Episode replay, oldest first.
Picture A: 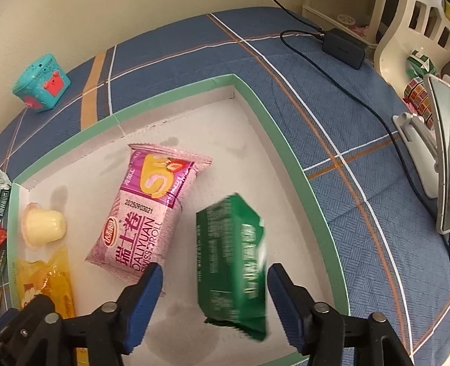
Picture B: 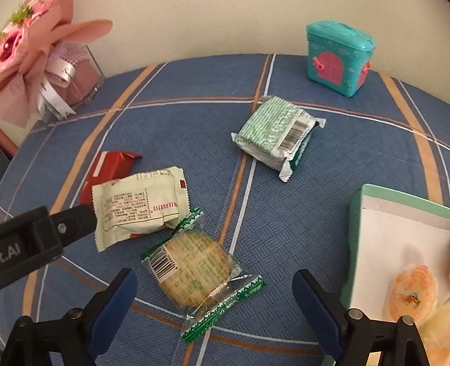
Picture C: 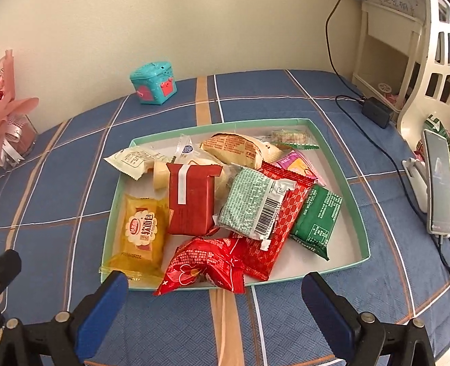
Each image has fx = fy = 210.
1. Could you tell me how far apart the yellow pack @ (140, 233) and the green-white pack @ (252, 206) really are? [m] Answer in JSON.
{"answer_m": 0.111}
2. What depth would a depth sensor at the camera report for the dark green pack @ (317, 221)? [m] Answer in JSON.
{"answer_m": 0.202}
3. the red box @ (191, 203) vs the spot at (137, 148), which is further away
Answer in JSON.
{"answer": "spot at (137, 148)"}
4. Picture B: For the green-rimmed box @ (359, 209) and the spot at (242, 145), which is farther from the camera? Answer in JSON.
{"answer": "spot at (242, 145)"}
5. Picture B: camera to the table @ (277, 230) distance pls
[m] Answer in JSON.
{"answer_m": 0.150}
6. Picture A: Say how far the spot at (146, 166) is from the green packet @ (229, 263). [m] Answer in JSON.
{"answer_m": 0.082}
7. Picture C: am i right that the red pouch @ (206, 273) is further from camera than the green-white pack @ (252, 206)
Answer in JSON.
{"answer": false}
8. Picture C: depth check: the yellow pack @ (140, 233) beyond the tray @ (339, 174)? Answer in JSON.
{"answer": false}
